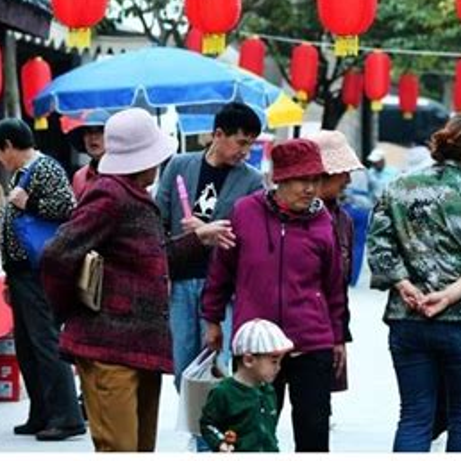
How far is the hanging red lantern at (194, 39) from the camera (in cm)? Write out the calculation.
Endpoints: (193, 27), (193, 51)
Actual size: about 31.2 cm
Apparent size = 51 - 27 = 24 px
Focal length: about 1610 px
Depth = focal length * actual size / apparent size = 1610 * 31.2 / 24 = 2093.0 cm
